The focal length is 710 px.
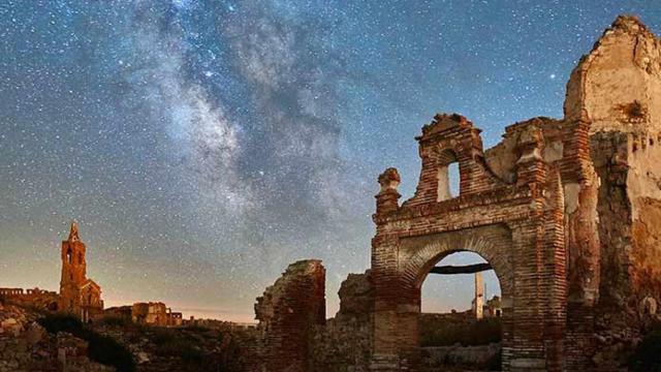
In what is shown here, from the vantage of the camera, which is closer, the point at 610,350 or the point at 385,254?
the point at 610,350

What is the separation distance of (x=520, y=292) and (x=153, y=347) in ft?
38.8

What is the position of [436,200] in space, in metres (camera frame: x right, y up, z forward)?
(2.07, -0.29, 13.96)

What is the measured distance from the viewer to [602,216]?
1431 centimetres

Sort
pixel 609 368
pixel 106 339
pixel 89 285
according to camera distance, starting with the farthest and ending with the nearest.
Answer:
pixel 89 285
pixel 106 339
pixel 609 368

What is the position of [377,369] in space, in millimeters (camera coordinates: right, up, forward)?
(920, -3588, 13977)

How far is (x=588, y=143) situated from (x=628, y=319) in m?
3.08

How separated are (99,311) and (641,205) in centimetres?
3509

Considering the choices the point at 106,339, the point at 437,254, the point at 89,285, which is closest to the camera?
the point at 437,254

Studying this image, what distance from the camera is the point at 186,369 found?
761 inches

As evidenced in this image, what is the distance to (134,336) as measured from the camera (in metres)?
20.6

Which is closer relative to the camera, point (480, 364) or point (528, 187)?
point (528, 187)

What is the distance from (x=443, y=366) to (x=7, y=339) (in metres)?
9.47

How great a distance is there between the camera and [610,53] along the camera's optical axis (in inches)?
623

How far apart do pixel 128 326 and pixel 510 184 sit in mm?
13913

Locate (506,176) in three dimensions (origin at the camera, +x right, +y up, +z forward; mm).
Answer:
(3734, 208, 15141)

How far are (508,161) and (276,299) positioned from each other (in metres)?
5.96

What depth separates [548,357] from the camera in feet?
37.2

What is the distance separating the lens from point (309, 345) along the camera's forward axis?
15859 millimetres

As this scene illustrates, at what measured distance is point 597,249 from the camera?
12320 mm

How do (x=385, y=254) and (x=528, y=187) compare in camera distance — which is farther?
(x=385, y=254)

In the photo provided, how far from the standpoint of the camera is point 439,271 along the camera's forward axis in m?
15.3

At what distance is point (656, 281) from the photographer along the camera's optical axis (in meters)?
14.2
